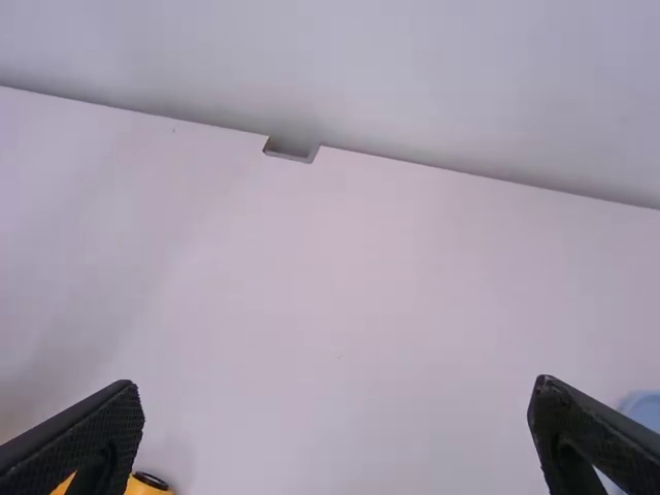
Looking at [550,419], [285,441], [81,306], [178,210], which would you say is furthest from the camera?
[178,210]

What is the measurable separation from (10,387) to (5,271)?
0.422 feet

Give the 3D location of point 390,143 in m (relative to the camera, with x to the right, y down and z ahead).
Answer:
(0.071, -0.130, 0.485)

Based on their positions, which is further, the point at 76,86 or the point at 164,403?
the point at 76,86

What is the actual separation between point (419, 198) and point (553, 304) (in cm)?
16.8

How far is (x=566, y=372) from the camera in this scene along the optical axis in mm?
338

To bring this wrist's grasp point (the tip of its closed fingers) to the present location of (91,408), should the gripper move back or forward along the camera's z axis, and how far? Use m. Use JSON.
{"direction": "back", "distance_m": 0.018}

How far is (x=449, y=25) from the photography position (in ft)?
1.165

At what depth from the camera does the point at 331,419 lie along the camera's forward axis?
12.89 inches

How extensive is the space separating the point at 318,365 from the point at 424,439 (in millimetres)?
104

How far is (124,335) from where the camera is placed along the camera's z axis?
0.372 m

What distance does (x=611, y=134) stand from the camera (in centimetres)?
39.1

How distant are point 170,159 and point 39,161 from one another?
0.166 metres

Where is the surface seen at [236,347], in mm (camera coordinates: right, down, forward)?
(-85, 85, 362)

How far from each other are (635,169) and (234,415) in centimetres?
45.9

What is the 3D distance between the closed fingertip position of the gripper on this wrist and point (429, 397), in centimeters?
26.5

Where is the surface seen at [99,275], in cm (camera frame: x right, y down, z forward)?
(-23.5, 2.4, 40.7)

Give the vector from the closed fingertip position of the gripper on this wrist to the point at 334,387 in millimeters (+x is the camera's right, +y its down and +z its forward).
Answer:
(2, 79, 246)

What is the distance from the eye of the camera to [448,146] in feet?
1.520

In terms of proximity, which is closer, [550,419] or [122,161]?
[550,419]

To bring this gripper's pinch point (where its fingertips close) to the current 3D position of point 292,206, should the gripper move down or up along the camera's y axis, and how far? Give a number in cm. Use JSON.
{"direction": "up", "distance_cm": 8.4}

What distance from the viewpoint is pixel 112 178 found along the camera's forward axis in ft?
1.556

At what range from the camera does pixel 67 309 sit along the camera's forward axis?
388mm

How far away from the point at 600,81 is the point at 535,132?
0.071 metres

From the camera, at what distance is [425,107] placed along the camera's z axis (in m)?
0.431

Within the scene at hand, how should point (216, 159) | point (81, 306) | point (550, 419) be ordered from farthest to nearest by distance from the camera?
point (216, 159), point (81, 306), point (550, 419)

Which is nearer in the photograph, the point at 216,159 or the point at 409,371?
the point at 409,371
